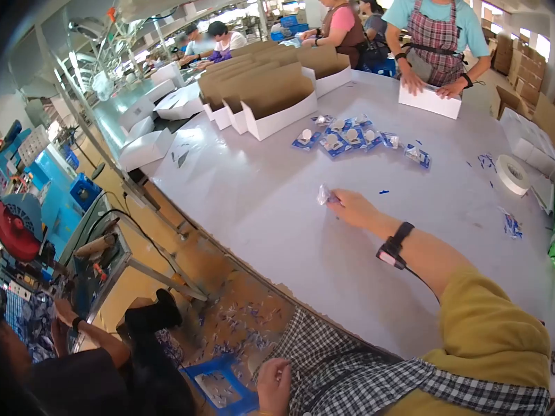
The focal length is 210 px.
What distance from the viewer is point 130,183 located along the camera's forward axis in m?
0.890

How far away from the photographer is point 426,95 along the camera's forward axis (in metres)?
0.625

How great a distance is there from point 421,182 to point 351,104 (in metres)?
0.468

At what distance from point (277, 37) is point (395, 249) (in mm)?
5711

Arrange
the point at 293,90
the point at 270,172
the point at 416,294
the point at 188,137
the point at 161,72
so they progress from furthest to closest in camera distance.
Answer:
the point at 161,72 → the point at 188,137 → the point at 293,90 → the point at 270,172 → the point at 416,294

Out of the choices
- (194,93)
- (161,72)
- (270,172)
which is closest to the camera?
(270,172)

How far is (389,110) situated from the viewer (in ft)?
2.342

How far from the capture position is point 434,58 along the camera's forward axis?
59.2cm

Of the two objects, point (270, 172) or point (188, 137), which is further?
point (188, 137)

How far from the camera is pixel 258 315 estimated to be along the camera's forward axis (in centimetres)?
108.0

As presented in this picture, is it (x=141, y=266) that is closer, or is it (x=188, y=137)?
(x=141, y=266)

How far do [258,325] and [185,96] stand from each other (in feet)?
4.508

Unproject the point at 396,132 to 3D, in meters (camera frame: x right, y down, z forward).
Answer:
(0.412, -0.269, 0.629)

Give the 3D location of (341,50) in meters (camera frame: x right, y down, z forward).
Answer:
(0.428, -1.130, 1.164)

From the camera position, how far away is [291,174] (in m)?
0.645

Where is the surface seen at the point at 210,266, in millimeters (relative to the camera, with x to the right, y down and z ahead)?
(-442, 381, 1308)

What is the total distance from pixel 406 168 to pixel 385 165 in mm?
69

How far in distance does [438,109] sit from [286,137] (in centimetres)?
66.6

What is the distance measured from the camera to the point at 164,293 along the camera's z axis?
1.099m

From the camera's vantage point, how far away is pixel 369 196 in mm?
538

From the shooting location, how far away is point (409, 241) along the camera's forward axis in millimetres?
327

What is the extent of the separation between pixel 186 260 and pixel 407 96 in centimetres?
158.4
